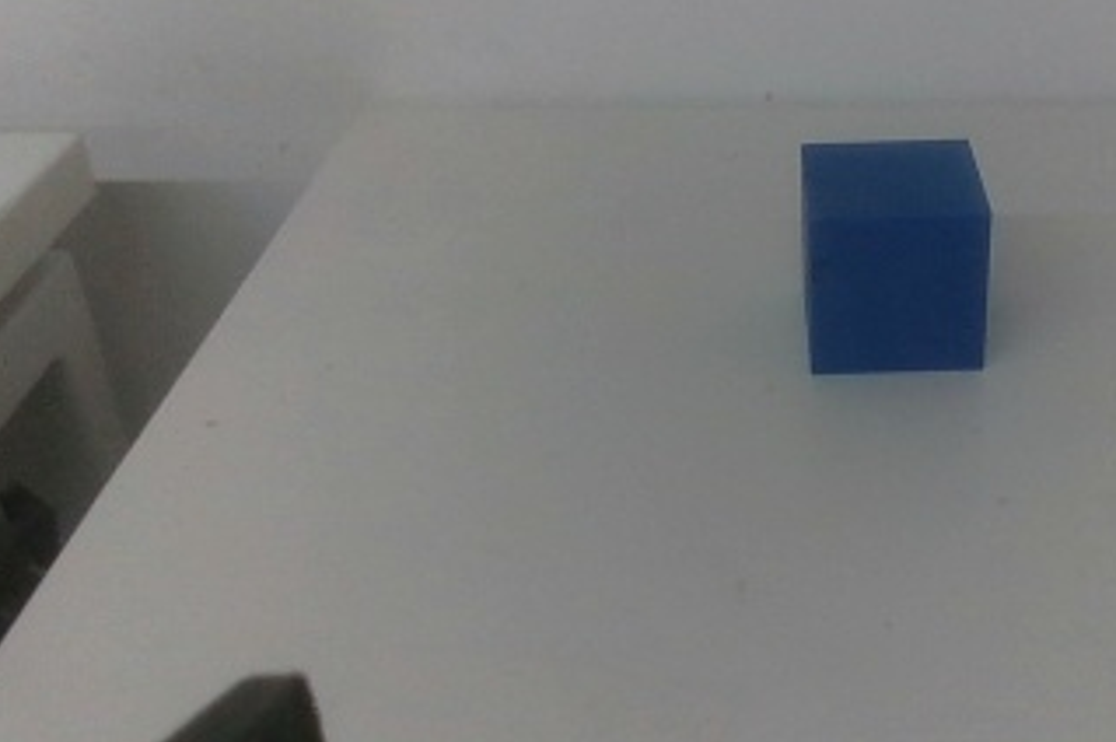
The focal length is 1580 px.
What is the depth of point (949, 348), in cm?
45.4
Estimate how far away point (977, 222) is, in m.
0.425
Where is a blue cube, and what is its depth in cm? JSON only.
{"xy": [893, 190], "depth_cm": 43.8}
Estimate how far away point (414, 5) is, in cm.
62.6
